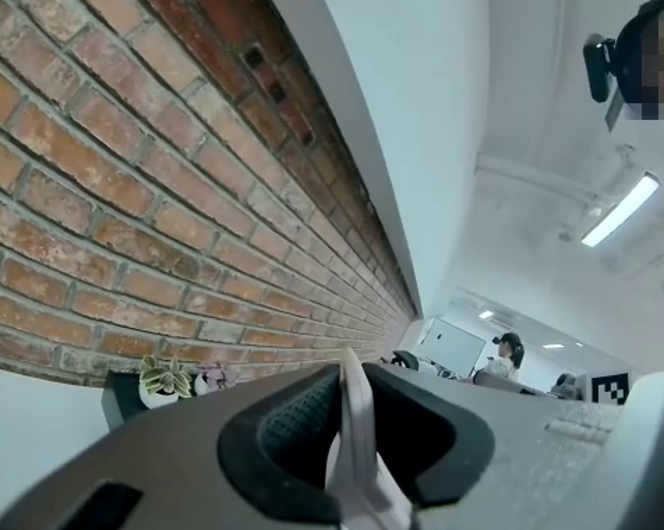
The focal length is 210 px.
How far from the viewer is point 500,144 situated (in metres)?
1.579

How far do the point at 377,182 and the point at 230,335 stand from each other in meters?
0.534

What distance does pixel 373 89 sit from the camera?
0.303m

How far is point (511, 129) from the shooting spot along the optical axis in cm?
136.0

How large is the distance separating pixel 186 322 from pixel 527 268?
12.206 feet

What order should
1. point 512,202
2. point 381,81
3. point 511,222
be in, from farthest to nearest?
point 511,222 > point 512,202 > point 381,81

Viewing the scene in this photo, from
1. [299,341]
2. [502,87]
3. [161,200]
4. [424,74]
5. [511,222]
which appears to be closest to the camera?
[161,200]

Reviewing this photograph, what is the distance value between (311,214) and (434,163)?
52.1 centimetres

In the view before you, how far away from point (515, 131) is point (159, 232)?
101.11 inches

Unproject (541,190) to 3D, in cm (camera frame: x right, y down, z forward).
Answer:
(188.1, -66.3, 131.0)

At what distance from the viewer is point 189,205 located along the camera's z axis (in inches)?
12.02

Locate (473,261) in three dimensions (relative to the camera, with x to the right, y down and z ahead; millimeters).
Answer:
(2098, -36, 2739)

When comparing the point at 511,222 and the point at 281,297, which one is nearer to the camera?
the point at 281,297

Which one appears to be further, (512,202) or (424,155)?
(512,202)

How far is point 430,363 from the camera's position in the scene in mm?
3647

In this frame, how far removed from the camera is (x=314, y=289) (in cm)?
67.5

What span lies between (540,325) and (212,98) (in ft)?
13.025

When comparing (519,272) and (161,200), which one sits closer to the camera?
(161,200)

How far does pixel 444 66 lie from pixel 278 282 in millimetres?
833

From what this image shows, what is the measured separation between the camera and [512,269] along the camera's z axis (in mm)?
2463

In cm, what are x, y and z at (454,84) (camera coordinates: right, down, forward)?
(44.4, -67.9, 55.6)

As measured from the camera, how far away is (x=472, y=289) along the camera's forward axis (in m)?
2.676

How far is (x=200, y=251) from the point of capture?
351mm
